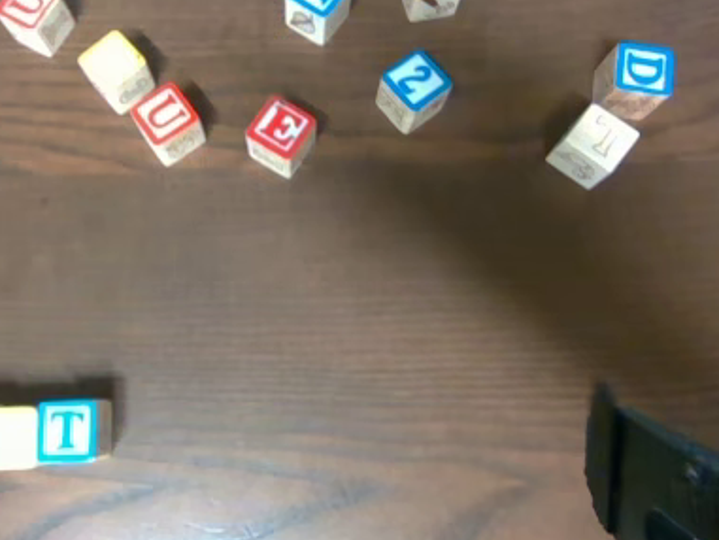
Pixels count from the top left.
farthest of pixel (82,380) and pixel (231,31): pixel (231,31)
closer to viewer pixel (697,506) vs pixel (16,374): pixel (697,506)
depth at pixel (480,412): 0.35 metres
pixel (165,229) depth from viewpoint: 0.35 metres
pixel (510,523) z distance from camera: 0.33 metres
